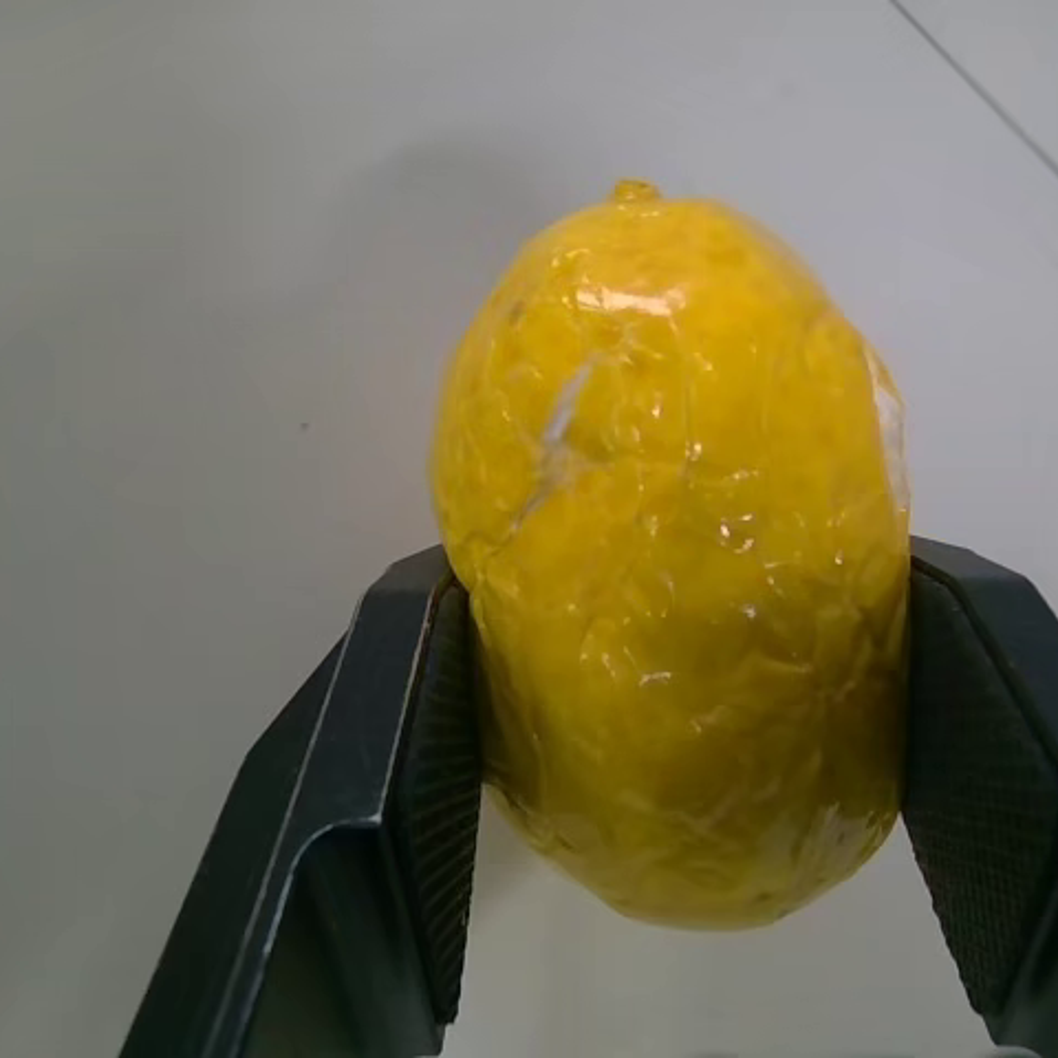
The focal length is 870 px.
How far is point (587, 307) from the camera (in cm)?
7.4
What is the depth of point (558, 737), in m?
0.073
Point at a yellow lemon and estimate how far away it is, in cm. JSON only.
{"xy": [668, 490], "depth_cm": 6.9}
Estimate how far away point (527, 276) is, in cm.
7.8
